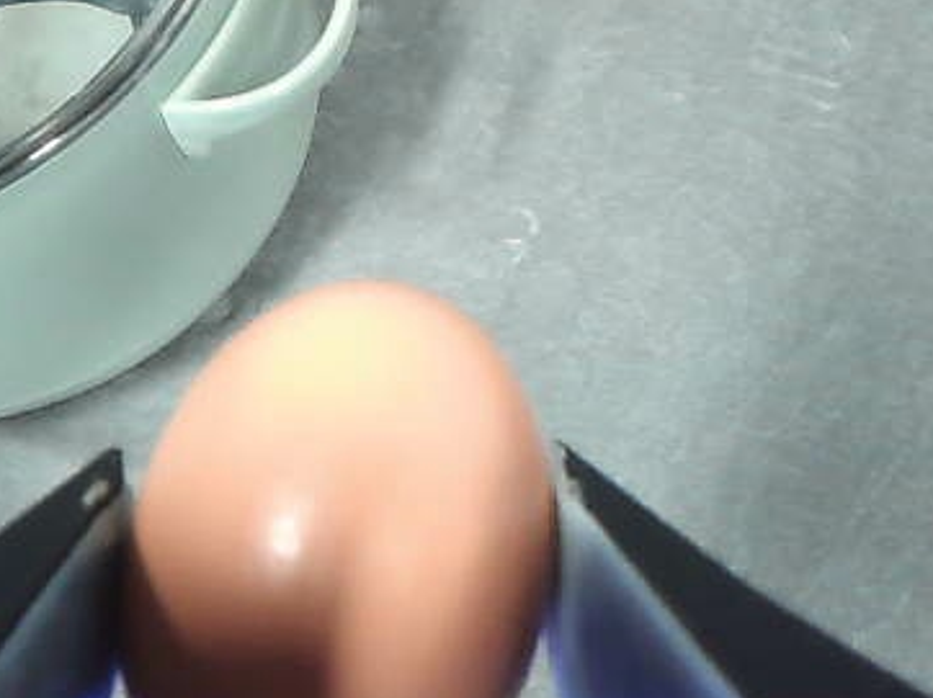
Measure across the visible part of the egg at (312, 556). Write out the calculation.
True size ~ 4.1 cm
Edge pixels: (130, 556), (552, 556)
Apparent size = 552 - 130 = 422 px
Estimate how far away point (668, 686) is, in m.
0.092
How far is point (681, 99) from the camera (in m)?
0.424
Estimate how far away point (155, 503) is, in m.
0.112
